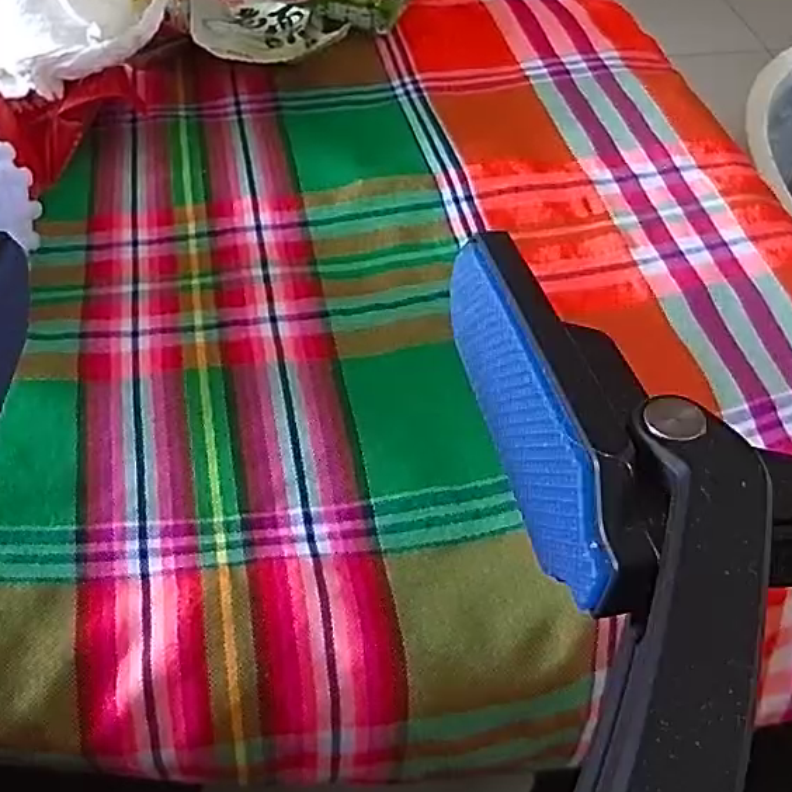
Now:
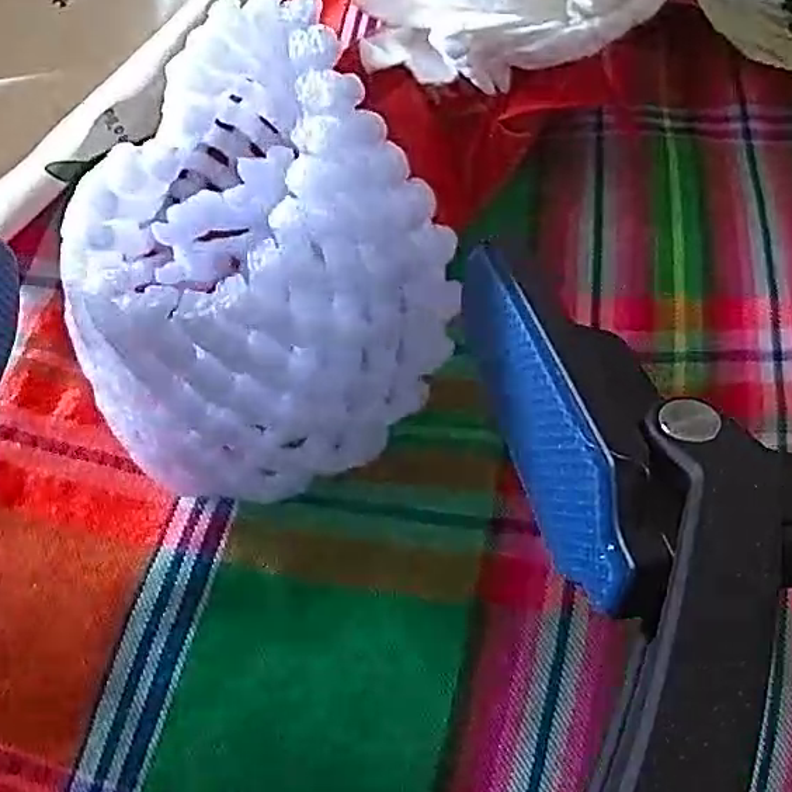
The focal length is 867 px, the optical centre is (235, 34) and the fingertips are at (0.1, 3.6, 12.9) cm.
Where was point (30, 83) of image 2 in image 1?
out of view
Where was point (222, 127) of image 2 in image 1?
out of view
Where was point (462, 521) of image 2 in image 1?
[61, 336]
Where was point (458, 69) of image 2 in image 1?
[27, 85]
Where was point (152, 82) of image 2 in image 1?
out of view
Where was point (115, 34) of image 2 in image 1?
out of view
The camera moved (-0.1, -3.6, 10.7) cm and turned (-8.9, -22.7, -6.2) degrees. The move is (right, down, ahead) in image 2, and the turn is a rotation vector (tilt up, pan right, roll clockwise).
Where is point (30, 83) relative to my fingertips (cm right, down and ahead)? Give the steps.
Match in image 1: out of view, so can't triangulate
Estimated depth ≈ 20.6 cm
Right of the camera = (x − centre x) × depth ÷ focal length = (30 − 235) × 20.6 ÷ 867 = -4.9 cm
Down from the camera = (y − centre y) × depth ÷ focal length = (83 − 34) × 20.6 ÷ 867 = 1.2 cm
From the fingertips = (right, down, depth) − fingertips = (-4.9, 1.2, 20.6) − (0.1, 3.6, 12.9) = (-5.0, -2.4, 7.7) cm
Would the fingertips close on that exact spot? no
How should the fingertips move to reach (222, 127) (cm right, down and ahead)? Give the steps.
Match in image 1: out of view, so can't triangulate
Estimated depth ≈ 12.2 cm
Right of the camera = (x − centre x) × depth ÷ focal length = (222 − 235) × 12.2 ÷ 867 = -0.2 cm
Down from the camera = (y − centre y) × depth ÷ focal length = (127 − 34) × 12.2 ÷ 867 = 1.3 cm
From the fingertips = (right, down, depth) − fingertips = (-0.2, 1.3, 12.2) − (0.1, 3.6, 12.9) = (-0.3, -2.3, -0.7) cm
Would the fingertips close on that exact spot? no
